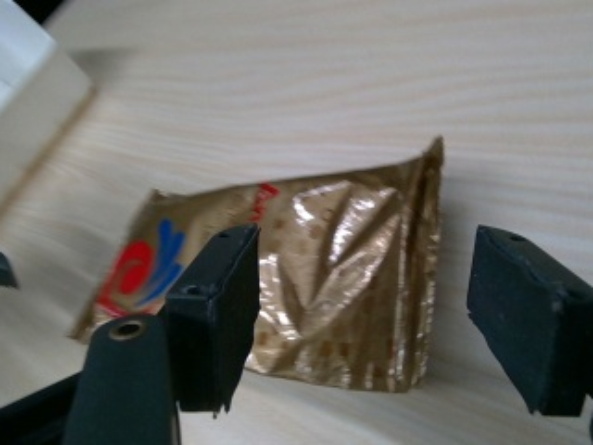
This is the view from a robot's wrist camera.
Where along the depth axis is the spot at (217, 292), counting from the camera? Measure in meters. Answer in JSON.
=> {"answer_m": 0.072}
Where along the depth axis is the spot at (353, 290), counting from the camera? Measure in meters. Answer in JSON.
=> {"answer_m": 0.145}
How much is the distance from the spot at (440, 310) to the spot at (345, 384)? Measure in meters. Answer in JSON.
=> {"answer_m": 0.047}
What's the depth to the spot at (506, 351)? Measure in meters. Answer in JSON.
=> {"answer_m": 0.081}
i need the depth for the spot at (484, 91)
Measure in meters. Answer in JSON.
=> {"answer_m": 0.191}
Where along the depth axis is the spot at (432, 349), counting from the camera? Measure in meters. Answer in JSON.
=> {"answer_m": 0.146}
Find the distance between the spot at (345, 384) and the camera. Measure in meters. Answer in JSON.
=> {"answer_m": 0.135}
